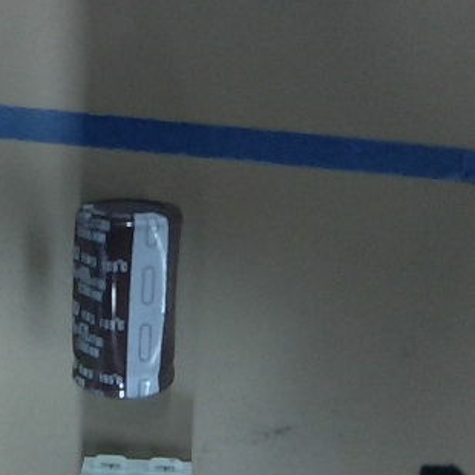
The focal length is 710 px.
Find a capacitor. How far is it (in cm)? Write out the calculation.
Pixel: (127, 239)
Edges: (73, 296), (174, 301)
Apparent size = sqrt((174 - 73)^2 + (301 - 296)^2) = 101 px
True size ≈ 2.8 cm
Depth = focal length * true size / apparent size = 710 * 2.8 / 101 = 19.7 cm
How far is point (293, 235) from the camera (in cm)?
21.5
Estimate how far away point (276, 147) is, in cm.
20.8
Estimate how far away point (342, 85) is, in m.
0.204
